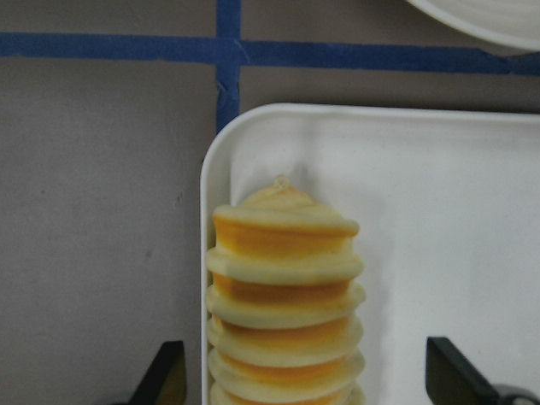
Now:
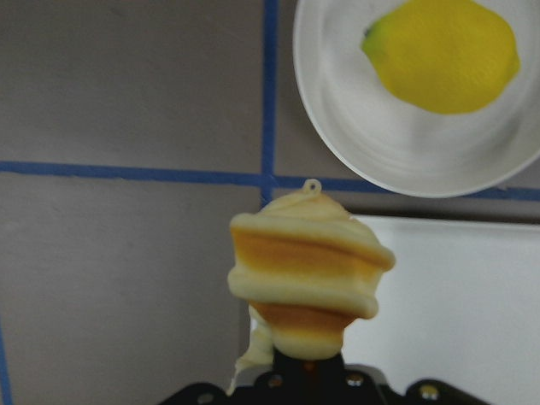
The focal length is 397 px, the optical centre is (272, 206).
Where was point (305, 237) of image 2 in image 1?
moved
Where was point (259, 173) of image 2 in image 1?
[214, 36]
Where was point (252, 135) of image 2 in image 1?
out of view
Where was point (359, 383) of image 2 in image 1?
on the gripper
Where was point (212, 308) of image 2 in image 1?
[140, 296]
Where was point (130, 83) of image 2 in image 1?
out of view
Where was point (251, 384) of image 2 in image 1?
on the gripper
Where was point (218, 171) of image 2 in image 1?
[137, 34]
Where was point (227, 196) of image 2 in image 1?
[157, 85]
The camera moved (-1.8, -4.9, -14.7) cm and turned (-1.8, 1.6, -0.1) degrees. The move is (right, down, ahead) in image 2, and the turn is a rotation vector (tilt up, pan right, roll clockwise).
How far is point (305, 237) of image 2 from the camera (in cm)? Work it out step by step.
Match in image 1: it moved, so can't triangulate
Depth ≈ 12.9 cm
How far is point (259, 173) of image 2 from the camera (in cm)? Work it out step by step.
Match in image 1: (214, 36)
Lens distortion: small
With the camera's turn undone = (214, 36) rotated by (1.8, -1.6, 0.1) degrees = (202, 20)
Shift in y = 20 - 173 = -153 px
Pixels from centre = 20 - 206 = -186 px
Depth = (focal length × move down - pixels from centre × move ahead) / shift = (397 × (-4.9) - (-186) × (-14.7)) / (-153) = (-1945.3 - 2734.2) / (-153) = -4679.5 / (-153) = 30.6 cm
